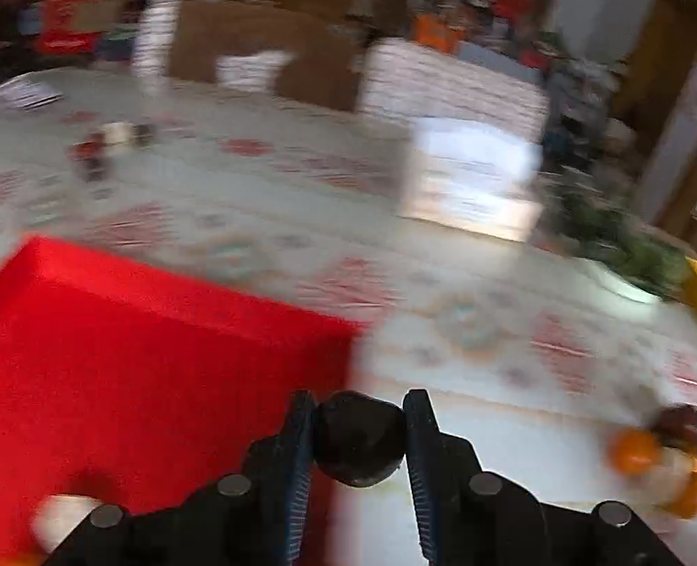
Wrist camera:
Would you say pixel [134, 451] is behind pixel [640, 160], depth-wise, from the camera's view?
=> no
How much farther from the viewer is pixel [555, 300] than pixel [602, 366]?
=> 6.0 cm
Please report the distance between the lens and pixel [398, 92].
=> 83.0 cm
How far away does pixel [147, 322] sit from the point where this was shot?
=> 24.2 cm
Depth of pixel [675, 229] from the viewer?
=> 223.5 cm
